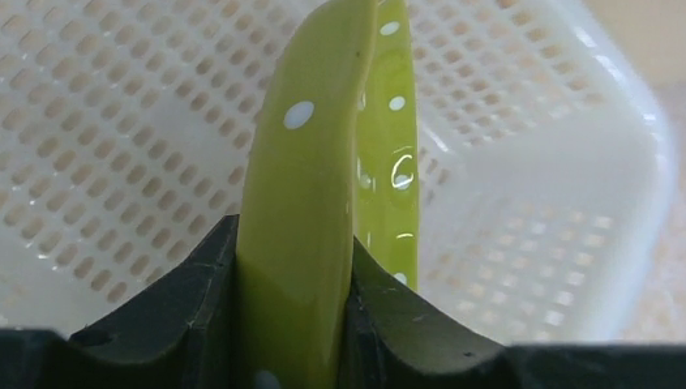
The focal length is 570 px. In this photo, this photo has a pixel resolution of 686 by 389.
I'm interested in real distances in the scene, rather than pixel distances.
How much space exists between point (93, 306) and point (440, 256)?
0.19 meters

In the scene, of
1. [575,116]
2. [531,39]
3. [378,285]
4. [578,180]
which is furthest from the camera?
[578,180]

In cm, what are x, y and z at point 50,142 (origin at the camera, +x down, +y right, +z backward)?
(-2.3, -13.2, -24.0)

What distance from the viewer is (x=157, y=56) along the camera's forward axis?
262 millimetres

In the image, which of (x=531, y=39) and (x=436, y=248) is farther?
(x=436, y=248)

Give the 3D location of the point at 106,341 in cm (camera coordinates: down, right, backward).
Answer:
(1.9, -3.0, -7.0)

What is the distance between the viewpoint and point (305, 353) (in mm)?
95

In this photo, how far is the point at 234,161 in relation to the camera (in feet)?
0.92

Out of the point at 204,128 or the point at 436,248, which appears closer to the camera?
the point at 204,128

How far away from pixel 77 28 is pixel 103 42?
1.3 cm

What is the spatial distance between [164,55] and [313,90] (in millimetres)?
177

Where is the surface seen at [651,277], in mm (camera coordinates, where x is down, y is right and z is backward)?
(57, 214, -420)

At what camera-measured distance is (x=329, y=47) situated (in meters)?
0.12

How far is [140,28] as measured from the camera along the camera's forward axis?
0.849 feet

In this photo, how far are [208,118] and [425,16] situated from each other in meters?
0.12

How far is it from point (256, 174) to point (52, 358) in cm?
7.7

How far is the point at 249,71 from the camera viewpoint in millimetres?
285

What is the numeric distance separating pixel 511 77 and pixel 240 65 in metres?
0.14

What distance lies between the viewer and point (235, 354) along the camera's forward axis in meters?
0.10

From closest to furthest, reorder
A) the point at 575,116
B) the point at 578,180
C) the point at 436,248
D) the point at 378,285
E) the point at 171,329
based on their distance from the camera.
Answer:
1. the point at 171,329
2. the point at 378,285
3. the point at 575,116
4. the point at 578,180
5. the point at 436,248

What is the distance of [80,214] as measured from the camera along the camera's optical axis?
0.25 m

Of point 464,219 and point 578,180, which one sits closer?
point 578,180

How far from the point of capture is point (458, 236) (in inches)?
13.38
